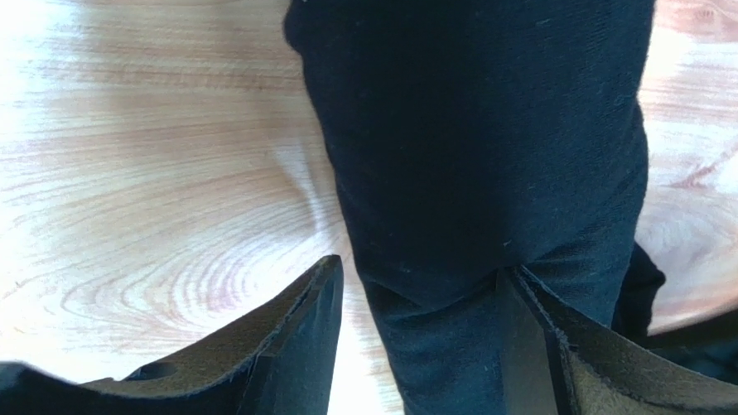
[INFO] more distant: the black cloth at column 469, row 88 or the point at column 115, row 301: The point at column 115, row 301
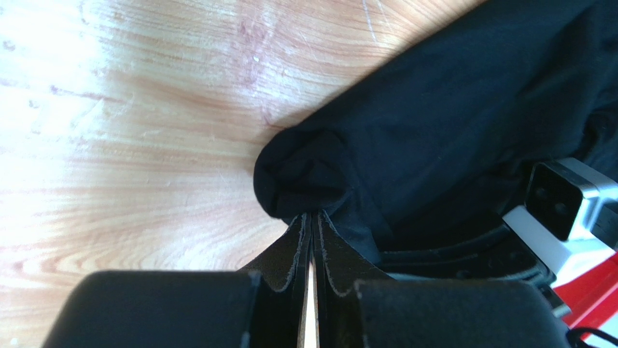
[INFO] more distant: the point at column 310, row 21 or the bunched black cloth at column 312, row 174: The bunched black cloth at column 312, row 174
